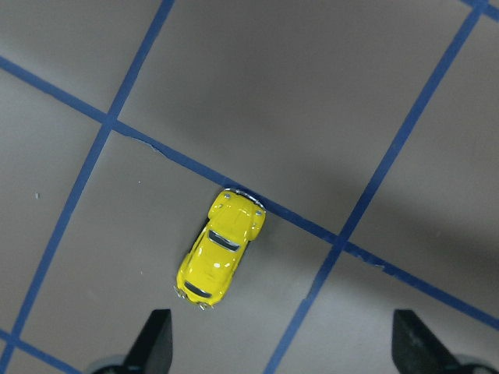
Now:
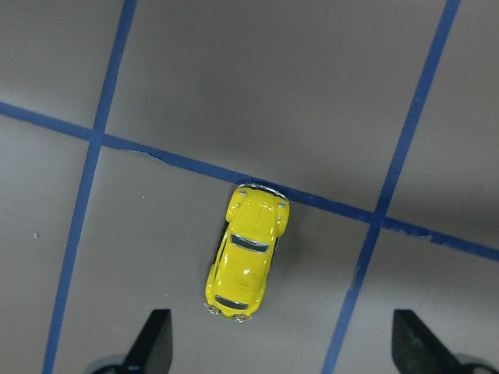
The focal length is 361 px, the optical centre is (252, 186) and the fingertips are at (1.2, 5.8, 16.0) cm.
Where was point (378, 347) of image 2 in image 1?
[320, 355]
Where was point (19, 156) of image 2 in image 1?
[38, 123]
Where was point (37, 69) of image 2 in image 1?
[70, 53]
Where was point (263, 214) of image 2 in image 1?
[241, 218]
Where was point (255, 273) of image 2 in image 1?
[223, 267]
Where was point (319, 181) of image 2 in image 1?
[296, 199]
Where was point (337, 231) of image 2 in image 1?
[303, 245]
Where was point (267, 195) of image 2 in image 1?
[247, 202]
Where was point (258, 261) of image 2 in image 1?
[228, 258]
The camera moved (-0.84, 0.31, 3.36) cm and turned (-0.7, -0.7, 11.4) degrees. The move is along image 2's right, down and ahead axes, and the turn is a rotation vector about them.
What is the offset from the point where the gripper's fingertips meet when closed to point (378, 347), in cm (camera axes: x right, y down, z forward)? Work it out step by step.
In image 1: (320, 355)
Lens distortion: small
Corrected for the turn = (320, 355) rotated by (0.7, 0.7, -11.4) degrees = (356, 333)
Shift in x = 356 − 378 = -22 px
Pixels from centre = 356 − 252 = 104 px
Depth = (focal length × move right − pixels from centre × move ahead) / shift = (361 × (-0.84) − 104 × 3.36) / (-22) = (-303.24 − 349.44) / (-22) = -652.68 / (-22) = 29.7 cm
Right of the camera = (x − centre x) × depth / focal length = (378 − 252) × 29.7 / 361 = 10.4 cm
Down from the camera = (y − centre y) × depth / focal length = (347 − 186) × 29.7 / 361 = 13.2 cm
From the fingertips = (right, down, depth) − fingertips = (10.4, 13.2, 29.7) − (1.2, 5.8, 16.0) = (9.2, 7.4, 13.7) cm
Between the fingers? no
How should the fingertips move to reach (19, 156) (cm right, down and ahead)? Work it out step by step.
In image 1: (38, 123)
Lens distortion: small
Corrected for the turn = (38, 123) rotated by (0.7, 0.7, -11.4) degrees = (35, 162)
Shift in x = 35 − 19 = 16 px
Pixels from centre = 35 − 252 = -217 px
Depth = (focal length × move right − pixels from centre × move ahead) / shift = (361 × (-0.84) − (-217) × 3.36) / 16 = (-303.24 − (-729.12)) / 16 = 425.88 / 16 = 26.6 cm
Right of the camera = (x − centre x) × depth / focal length = (19 − 252) × 26.6 / 361 = -17.2 cm
Down from the camera = (y − centre y) × depth / focal length = (156 − 186) × 26.6 / 361 = -2.2 cm
From the fingertips = (right, down, depth) − fingertips = (-17.2, -2.2, 26.6) − (1.2, 5.8, 16.0) = (-18.4, -8.0, 10.6) cm
Between the fingers? no
